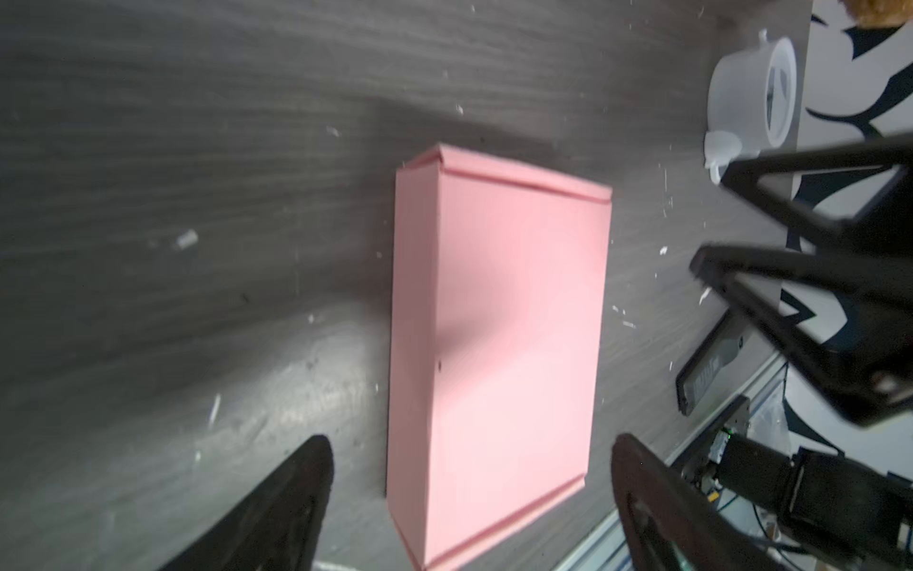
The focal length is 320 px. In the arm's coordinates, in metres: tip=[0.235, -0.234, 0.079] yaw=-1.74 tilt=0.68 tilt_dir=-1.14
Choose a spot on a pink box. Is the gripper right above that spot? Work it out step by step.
Pink box: at (502, 227)
Where the gripper would land: (413, 404)
Offset right in the image ≈ 0.035 m
Offset up in the image ≈ 0.065 m
Image right, in the arm's axes = (cos(yaw), sin(yaw)) = (cos(-1.74), sin(-1.74)) = (-0.168, -0.986)
Image up, in the arm's axes = (-sin(yaw), cos(yaw)) = (0.986, -0.168)
Move = offset right × image right + offset up × image up = 0.035 × (-0.168, -0.986) + 0.065 × (0.986, -0.168) = (0.058, -0.045) m
Goal = tip + move = (0.235, -0.234) + (0.058, -0.045) = (0.293, -0.279) m
Distance to move = √(0.058² + (-0.045)²) = 0.073 m
Lined up (within 0.02 m)? 0.073 ≥ 0.02, so no
